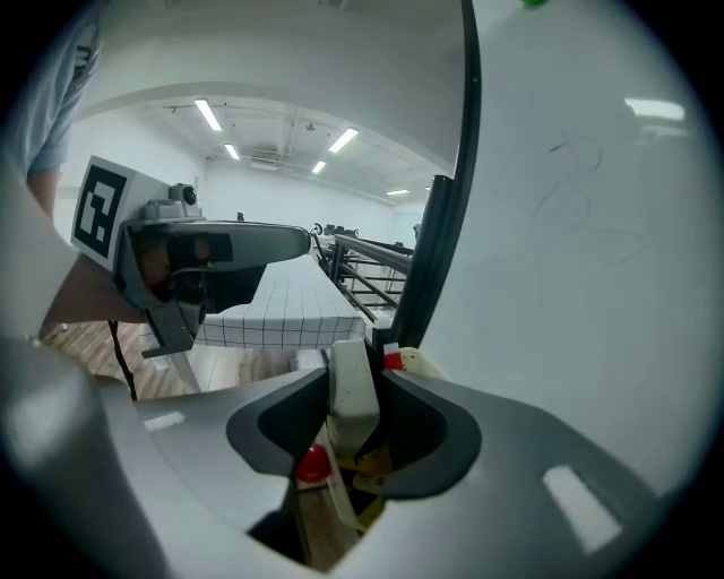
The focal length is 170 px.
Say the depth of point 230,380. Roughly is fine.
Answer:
3 ft.
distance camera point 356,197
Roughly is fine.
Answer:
16 ft.
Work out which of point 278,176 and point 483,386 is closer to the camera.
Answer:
Point 483,386.
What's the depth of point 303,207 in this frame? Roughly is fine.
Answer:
16 ft.
